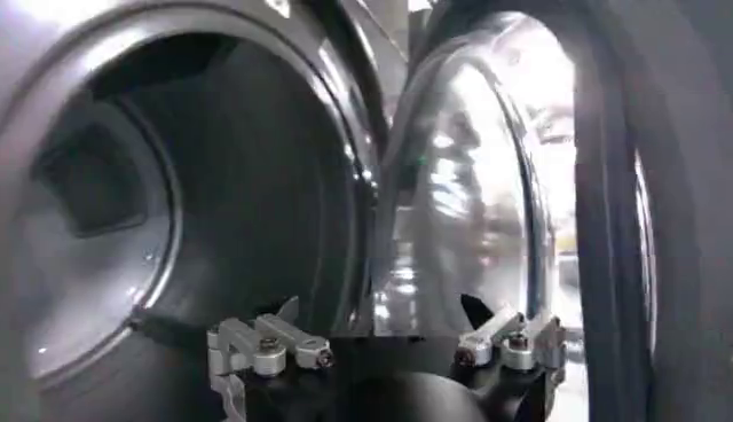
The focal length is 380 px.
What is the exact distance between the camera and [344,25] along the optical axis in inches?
17.29

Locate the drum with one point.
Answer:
(104, 217)
